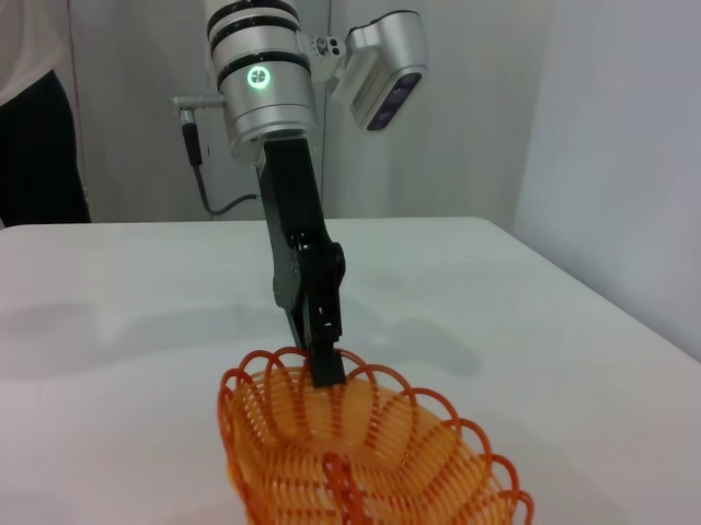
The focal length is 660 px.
[INFO] sensor-to-pixel (118, 345) distance: 0.52m.
[INFO] pixel (587, 350)–pixel (647, 143) distance: 0.23m.
[INFO] pixel (128, 101) vs pixel (647, 143) nearer: Pixel (647, 143).
